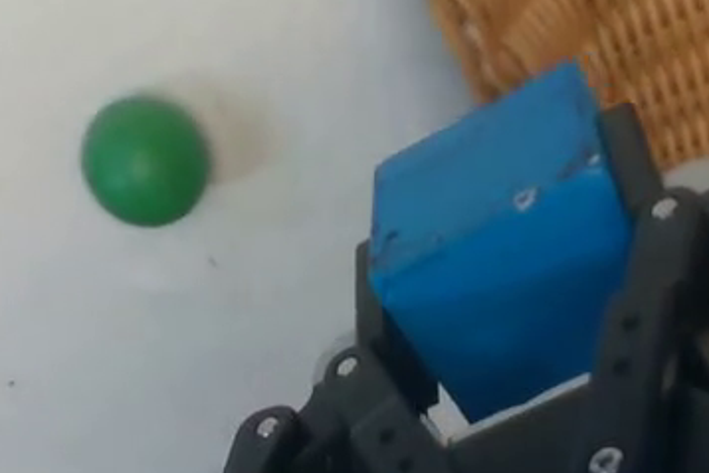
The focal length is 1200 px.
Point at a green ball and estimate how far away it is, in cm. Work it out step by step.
Position in the image: (143, 155)
Edge pixels: (145, 97), (145, 224)
Size in pixels = 224 - 97 = 127 px
Physical size ≈ 4.2 cm
Distance from the camera = focal length × physical size / size in pixels = 1200 × 4.2 / 127 = 39.7 cm
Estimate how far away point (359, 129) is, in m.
0.426
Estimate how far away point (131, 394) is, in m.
0.516
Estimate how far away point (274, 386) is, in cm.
50.8
